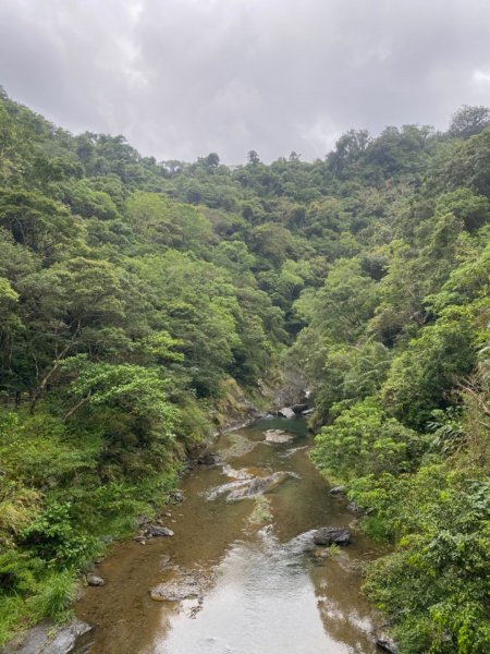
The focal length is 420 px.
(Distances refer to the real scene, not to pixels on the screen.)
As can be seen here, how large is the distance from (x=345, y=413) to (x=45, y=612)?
1622 cm

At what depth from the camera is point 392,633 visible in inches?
404

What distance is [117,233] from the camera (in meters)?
48.5

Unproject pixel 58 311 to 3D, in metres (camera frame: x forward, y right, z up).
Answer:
(21.20, -9.34, 0.79)

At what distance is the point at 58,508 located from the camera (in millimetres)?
13625

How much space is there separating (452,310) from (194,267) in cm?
3229

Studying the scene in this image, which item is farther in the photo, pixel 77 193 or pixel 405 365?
pixel 77 193

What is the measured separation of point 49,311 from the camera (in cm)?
2119

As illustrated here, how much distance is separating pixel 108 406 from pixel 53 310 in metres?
5.53

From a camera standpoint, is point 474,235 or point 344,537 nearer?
point 344,537

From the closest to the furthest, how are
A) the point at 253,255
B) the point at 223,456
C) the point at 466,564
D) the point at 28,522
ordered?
the point at 466,564 → the point at 28,522 → the point at 223,456 → the point at 253,255

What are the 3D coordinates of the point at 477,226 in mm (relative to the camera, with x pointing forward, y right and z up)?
(34281, 18795, 8143)

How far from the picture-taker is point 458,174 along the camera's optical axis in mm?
42438

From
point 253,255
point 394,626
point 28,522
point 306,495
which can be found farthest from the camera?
point 253,255

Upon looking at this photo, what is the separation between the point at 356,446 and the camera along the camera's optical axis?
19.1m

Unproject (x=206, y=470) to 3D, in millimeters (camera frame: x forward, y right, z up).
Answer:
(25000, -2279, -8442)

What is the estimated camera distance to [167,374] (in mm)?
28266

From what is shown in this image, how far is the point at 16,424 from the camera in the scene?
1725 cm

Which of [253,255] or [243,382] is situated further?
[253,255]

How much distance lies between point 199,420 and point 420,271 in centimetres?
2065

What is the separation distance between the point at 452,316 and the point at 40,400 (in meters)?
21.4

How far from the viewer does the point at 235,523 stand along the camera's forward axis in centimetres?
1756

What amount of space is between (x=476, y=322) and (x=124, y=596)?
56.4 ft
